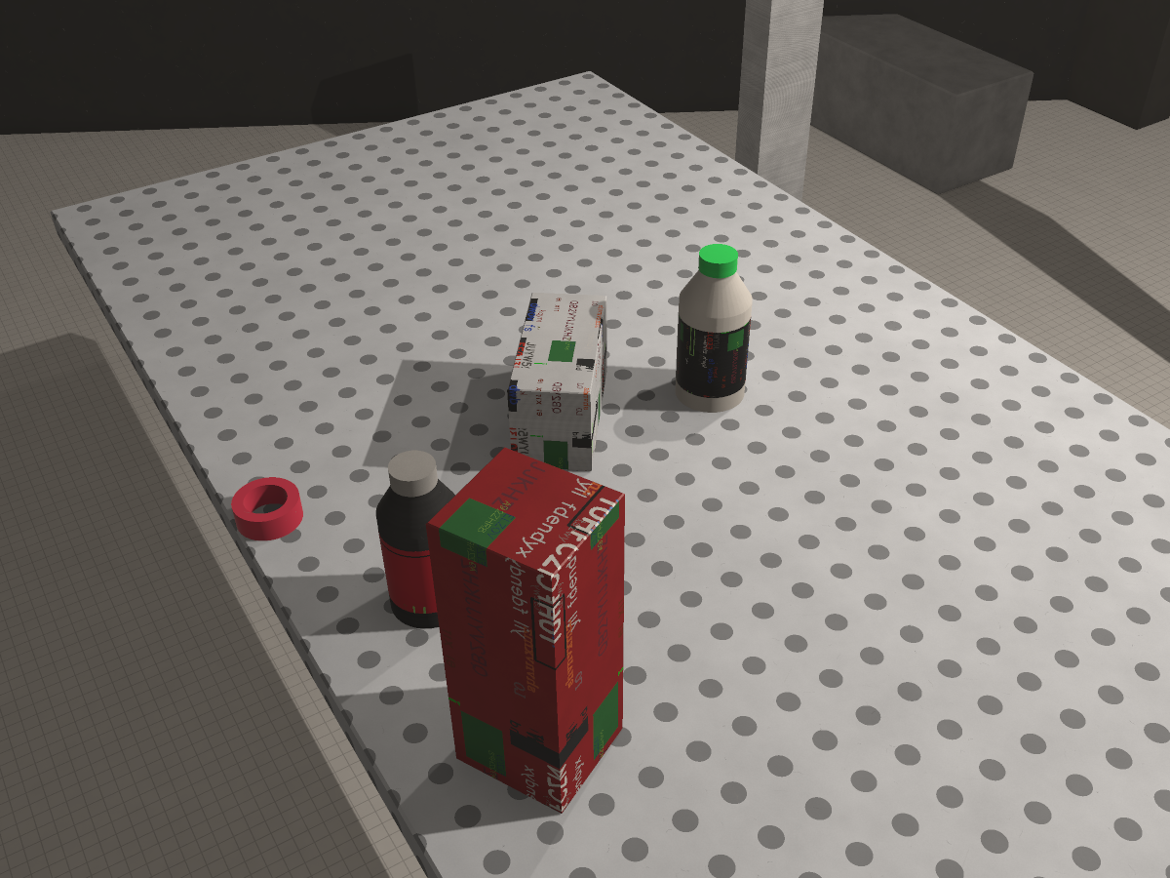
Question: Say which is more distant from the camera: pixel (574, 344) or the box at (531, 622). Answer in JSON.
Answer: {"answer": "pixel (574, 344)"}

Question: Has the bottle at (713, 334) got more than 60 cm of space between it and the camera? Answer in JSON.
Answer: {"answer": true}

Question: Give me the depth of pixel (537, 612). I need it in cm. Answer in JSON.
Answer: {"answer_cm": 60.3}

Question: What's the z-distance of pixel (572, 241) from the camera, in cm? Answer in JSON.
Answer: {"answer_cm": 121.5}

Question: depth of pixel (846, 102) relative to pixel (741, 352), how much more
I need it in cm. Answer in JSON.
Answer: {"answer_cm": 204.6}

